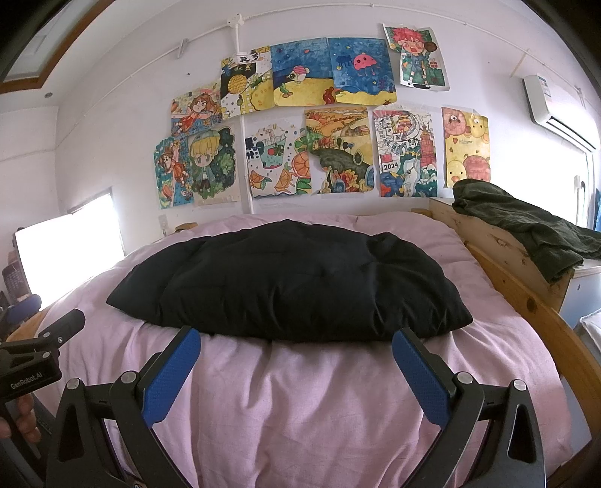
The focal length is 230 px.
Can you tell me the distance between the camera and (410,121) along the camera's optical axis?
78.8cm

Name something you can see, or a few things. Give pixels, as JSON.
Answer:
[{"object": "air conditioner", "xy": [556, 109]}, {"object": "dark green garment", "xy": [526, 225]}]

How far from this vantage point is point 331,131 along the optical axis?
0.836m

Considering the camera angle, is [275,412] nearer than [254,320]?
Yes

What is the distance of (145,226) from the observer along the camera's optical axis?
1133 mm

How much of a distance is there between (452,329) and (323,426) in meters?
0.172

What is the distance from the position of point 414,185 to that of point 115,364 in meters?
1.108

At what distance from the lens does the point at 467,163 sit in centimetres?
80.3

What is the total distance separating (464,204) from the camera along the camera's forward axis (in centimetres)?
54.2

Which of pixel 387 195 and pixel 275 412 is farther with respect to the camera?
pixel 387 195

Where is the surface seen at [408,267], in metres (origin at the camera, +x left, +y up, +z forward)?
(-0.143, -0.009, 0.275)

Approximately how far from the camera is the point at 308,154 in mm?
875

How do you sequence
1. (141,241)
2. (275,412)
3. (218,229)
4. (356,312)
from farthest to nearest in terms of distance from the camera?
(141,241) → (218,229) → (356,312) → (275,412)

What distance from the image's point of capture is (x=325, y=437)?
0.507ft

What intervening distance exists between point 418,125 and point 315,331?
1.006 m

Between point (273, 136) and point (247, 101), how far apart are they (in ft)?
0.704

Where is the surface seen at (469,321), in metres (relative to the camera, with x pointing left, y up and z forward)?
(-0.196, -0.070, 0.203)

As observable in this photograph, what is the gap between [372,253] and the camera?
338 mm
